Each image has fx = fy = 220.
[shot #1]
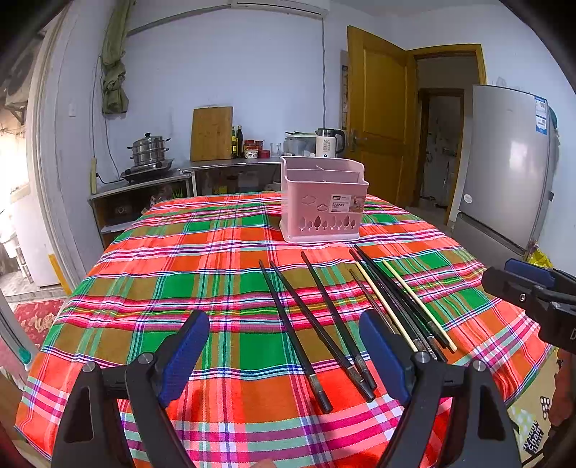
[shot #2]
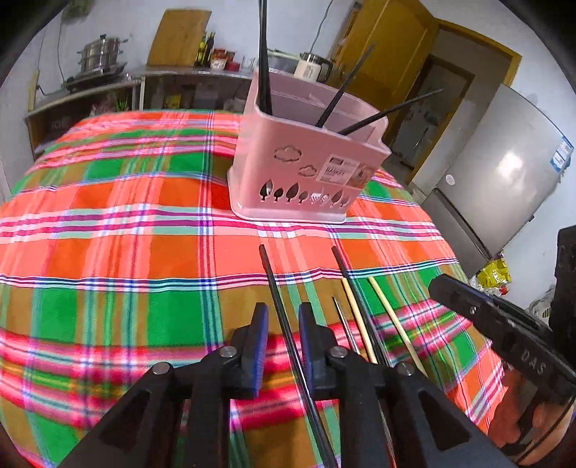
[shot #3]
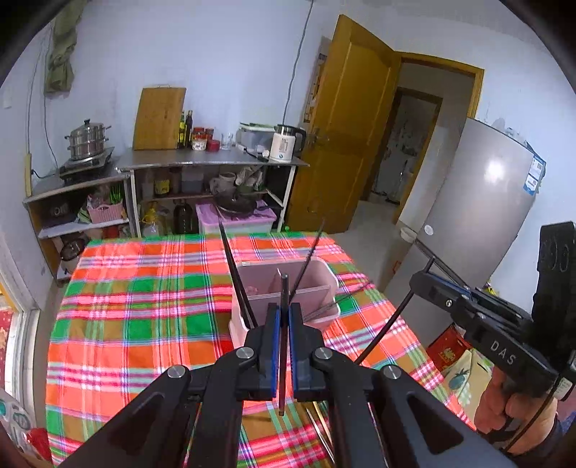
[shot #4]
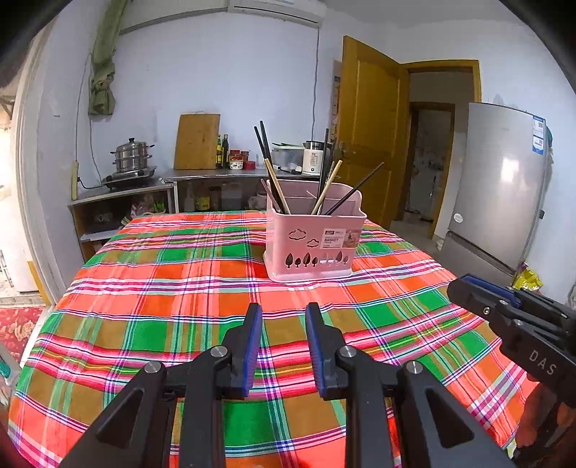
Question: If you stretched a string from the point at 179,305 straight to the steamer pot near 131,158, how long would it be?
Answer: Around 51 inches.

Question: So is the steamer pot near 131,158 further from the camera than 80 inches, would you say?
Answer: nope

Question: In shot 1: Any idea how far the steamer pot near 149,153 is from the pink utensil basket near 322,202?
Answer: That's roughly 53 inches.

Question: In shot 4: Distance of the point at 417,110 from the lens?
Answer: I'd estimate 99 inches.

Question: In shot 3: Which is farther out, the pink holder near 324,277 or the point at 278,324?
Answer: That's the pink holder near 324,277.

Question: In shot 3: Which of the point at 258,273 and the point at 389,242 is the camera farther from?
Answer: Looks like the point at 389,242.

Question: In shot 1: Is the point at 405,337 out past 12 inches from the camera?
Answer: nope

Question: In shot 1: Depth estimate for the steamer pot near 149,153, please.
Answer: 45 inches or so.

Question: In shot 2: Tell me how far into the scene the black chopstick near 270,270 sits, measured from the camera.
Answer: It's about 8 inches away.

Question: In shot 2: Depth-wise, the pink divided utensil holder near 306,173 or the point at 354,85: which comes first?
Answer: I'd say the pink divided utensil holder near 306,173.

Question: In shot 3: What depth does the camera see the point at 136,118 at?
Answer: Close to 40 inches.

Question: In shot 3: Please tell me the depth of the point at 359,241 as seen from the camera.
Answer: About 88 inches from the camera.

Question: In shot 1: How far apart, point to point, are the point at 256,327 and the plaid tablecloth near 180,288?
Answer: They're about 5 inches apart.

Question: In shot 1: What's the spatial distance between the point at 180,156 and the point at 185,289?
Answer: The distance is about 64 inches.

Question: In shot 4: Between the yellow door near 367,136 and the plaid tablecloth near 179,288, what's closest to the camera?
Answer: The nearer one is the plaid tablecloth.

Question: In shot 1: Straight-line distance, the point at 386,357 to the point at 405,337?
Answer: roughly 6 inches

